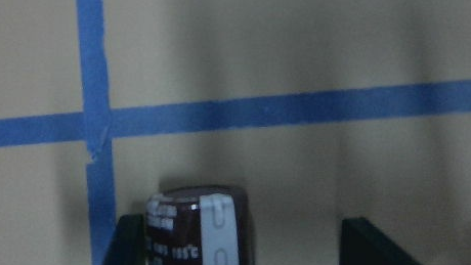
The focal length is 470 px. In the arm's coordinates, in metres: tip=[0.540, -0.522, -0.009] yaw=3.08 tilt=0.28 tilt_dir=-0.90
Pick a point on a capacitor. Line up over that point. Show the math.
Capacitor: at (198, 227)
Spot straight below the gripper: (241, 236)
Gap right in the image: about -0.006 m
Gap up in the image: about 0.012 m
Image right, in the arm's axes = (cos(yaw), sin(yaw)) = (cos(3.08), sin(3.08)) = (-0.998, 0.062)
Image up, in the arm's axes = (-sin(yaw), cos(yaw)) = (-0.062, -0.998)
Move = gap right * image right + gap up * image up = -0.006 * (-0.998, 0.062) + 0.012 * (-0.062, -0.998) = (0.005, -0.012) m
Goal = tip + move = (0.540, -0.522) + (0.005, -0.012) = (0.545, -0.534) m
Distance to move = sqrt(0.005^2 + (-0.012)^2) = 0.013 m
Lined up to begin with (within 0.02 m)? 0.013 < 0.02, so yes
